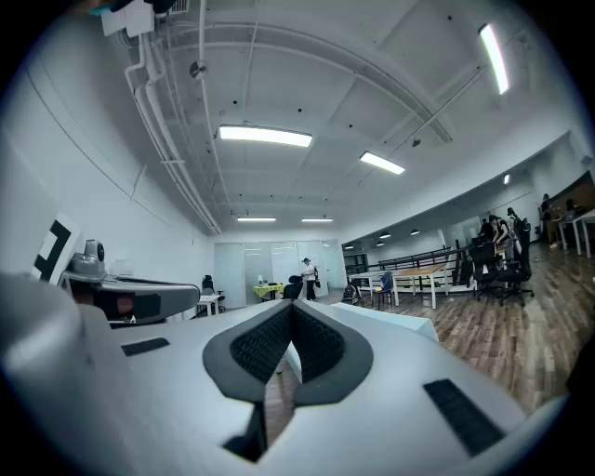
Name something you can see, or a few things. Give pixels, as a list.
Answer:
- tablecloth [390, 320]

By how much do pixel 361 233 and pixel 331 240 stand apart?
4.747 feet

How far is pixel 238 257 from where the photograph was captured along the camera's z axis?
4911mm

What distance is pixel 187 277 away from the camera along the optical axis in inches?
120.52

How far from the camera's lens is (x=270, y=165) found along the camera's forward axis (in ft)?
10.781

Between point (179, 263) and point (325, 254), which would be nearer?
point (179, 263)

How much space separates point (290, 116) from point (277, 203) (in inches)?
122.10

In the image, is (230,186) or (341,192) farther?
(341,192)

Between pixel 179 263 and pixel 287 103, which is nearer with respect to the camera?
pixel 287 103

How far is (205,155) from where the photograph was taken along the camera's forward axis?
2622mm

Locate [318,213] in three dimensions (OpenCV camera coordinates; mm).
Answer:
(1081, -941, 6293)

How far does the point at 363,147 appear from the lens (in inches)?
109.63

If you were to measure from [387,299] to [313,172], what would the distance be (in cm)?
406.6

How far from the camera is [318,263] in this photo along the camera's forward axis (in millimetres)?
5801

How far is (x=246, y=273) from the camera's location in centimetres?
485.0

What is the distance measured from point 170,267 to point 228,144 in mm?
2907

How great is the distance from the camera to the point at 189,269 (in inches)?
126.30

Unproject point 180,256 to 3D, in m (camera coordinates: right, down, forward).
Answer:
(-2.801, 0.547, 2.888)
